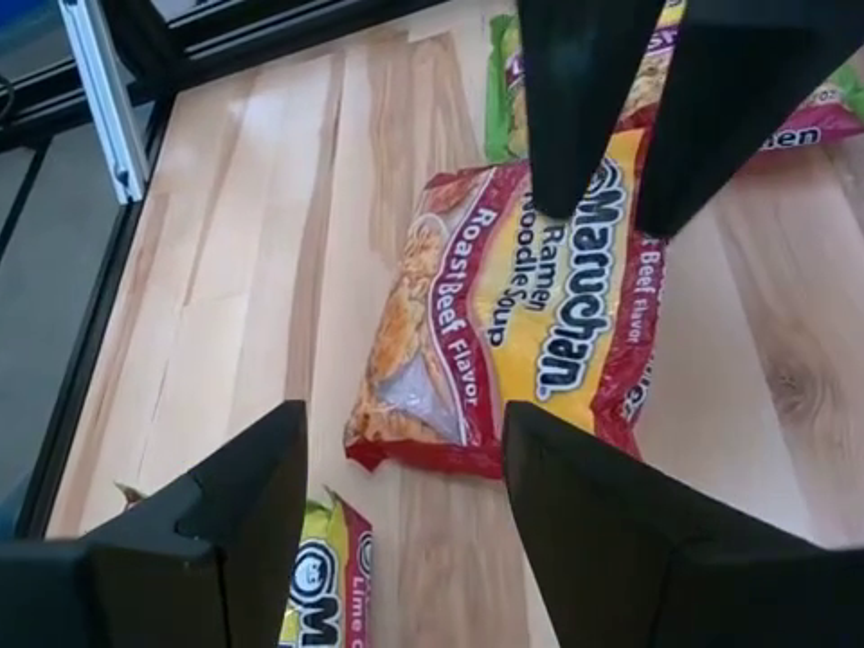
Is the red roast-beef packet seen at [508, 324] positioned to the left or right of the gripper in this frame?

Right.

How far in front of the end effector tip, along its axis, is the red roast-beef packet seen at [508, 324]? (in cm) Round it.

Approximately 9 centimetres.

